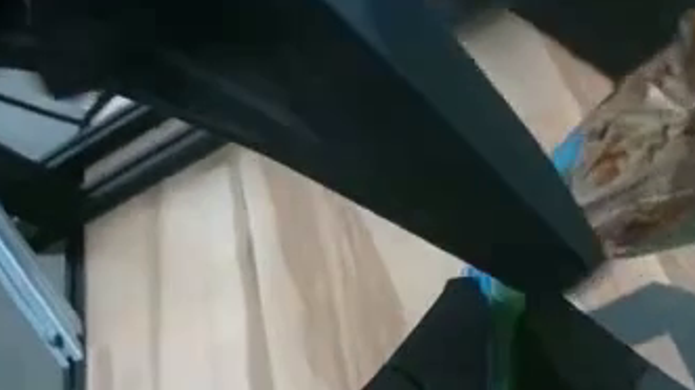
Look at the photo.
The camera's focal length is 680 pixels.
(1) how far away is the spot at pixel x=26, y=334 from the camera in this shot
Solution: It's about 53.0 cm away.
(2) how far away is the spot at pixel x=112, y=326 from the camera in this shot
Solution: It's about 48.8 cm away.
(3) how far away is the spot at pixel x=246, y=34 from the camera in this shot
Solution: It's about 8.3 cm away.
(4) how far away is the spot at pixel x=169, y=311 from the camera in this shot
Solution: It's about 46.8 cm away.
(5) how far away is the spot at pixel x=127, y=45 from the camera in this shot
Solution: It's about 9.6 cm away.
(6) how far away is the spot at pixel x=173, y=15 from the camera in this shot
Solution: It's about 8.8 cm away.
